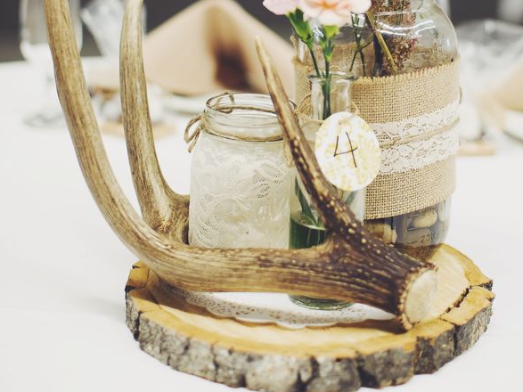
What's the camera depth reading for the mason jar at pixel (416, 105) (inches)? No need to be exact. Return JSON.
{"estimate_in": 36}
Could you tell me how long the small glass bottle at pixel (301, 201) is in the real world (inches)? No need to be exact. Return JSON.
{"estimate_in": 5}
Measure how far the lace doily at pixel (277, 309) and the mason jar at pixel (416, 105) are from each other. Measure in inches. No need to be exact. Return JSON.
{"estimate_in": 6}
